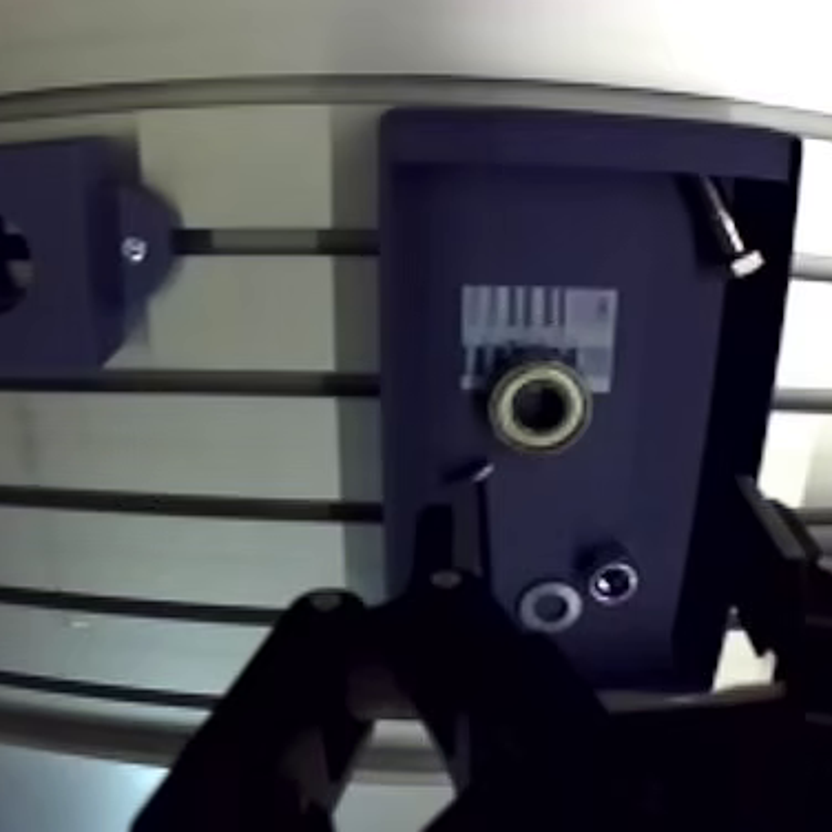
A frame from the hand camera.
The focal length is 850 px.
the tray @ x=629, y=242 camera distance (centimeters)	26.5
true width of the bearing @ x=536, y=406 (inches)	1.3
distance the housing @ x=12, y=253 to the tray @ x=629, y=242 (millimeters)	212
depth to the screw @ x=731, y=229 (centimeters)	25.1
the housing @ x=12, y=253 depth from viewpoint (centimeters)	26.7
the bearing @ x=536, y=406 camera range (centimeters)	28.3
